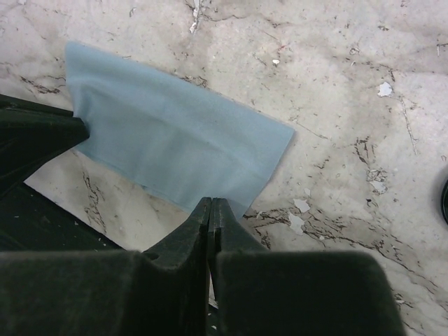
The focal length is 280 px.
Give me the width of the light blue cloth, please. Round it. Probably around 7 centimeters.
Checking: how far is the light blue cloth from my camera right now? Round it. Approximately 15 centimeters.
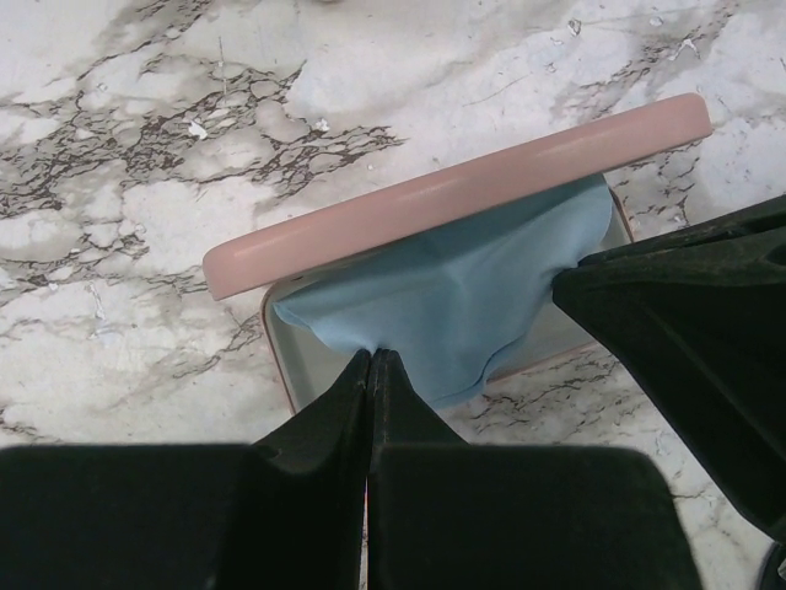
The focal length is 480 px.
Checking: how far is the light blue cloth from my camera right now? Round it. Approximately 16 centimeters.
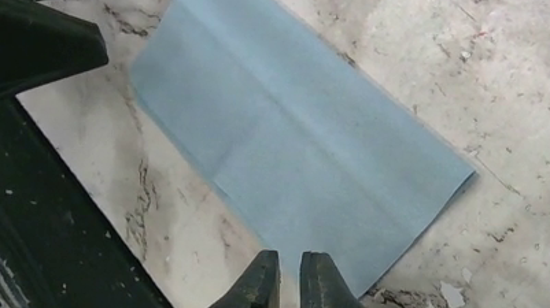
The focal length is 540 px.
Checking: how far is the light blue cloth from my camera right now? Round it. Approximately 19 centimeters.
